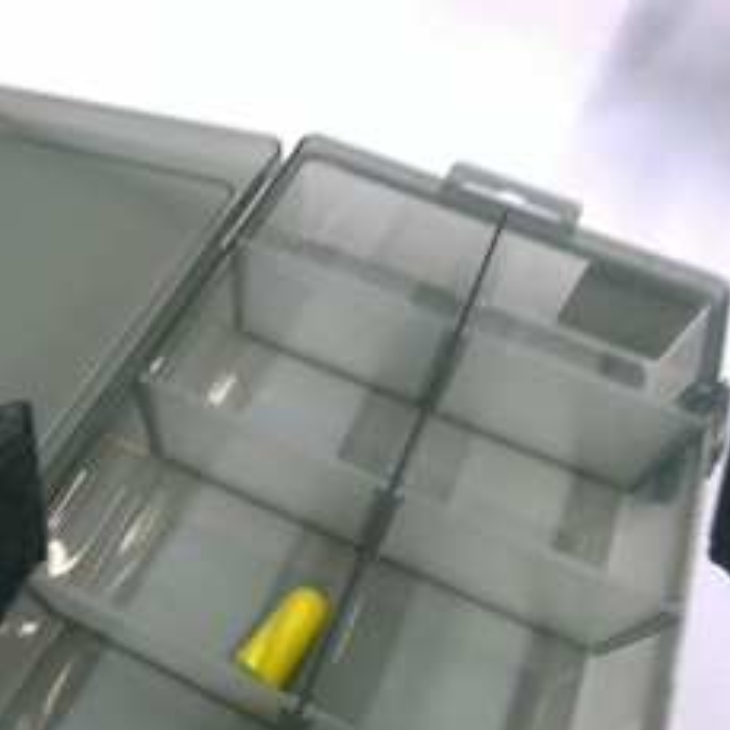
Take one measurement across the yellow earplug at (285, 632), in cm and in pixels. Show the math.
Actual size ~ 2.4 cm
Opposite edges: (258, 674), (316, 586)
Size in pixels = sqrt((316 - 258)**2 + (674 - 586)**2) = 105 px
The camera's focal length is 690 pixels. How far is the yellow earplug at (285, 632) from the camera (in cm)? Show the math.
Depth = focal length * actual size / size in pixels = 690 * 2.4 / 105 = 15.8 cm
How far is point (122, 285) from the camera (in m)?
0.23
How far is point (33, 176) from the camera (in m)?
0.25
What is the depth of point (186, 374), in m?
0.21
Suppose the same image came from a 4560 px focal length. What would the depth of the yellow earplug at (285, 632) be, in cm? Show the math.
Depth = focal length * actual size / size in pixels = 4560 * 2.4 / 105 = 104.2 cm
